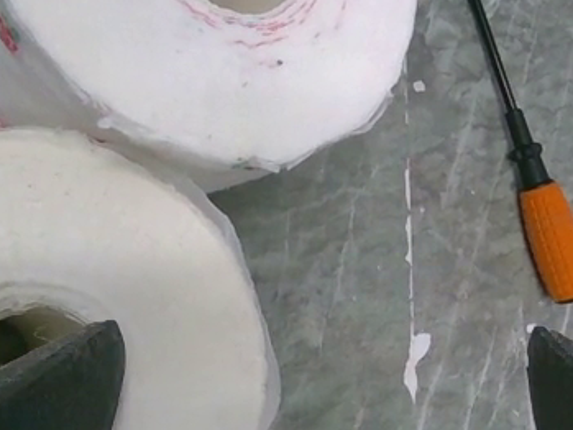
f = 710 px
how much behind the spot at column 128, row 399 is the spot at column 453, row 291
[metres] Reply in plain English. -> Along the optical axis, the spot at column 453, row 291 is offset behind the spot at column 128, row 399 by 0.187 m.
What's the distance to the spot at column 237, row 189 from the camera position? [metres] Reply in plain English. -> The distance from the camera to the spot at column 237, row 189 is 0.291 m.
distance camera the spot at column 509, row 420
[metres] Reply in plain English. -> The distance between the camera and the spot at column 509, row 420 comes out to 0.357 m.
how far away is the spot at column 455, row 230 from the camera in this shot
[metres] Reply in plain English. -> The depth of the spot at column 455, row 230 is 0.351 m.
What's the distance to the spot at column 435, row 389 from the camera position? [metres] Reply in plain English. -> From the lens, the spot at column 435, row 389 is about 0.333 m away.
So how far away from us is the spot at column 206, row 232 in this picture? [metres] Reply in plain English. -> The camera is separated from the spot at column 206, row 232 by 0.173 m.
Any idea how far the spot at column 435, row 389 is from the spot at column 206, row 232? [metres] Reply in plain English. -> The spot at column 435, row 389 and the spot at column 206, row 232 sit about 0.201 m from each other.
